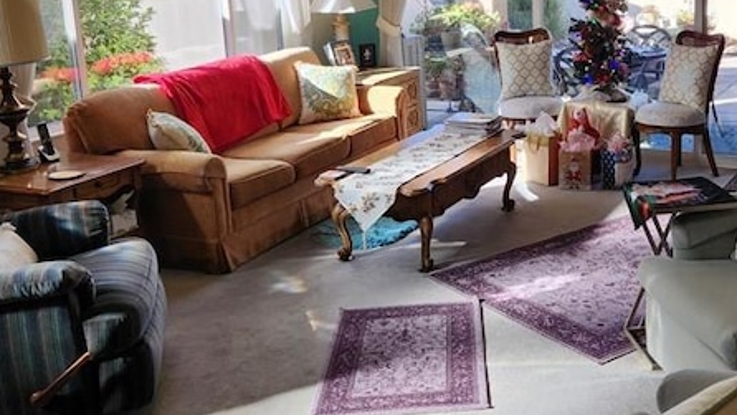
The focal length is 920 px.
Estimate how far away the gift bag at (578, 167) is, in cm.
593.8
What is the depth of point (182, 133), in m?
4.871
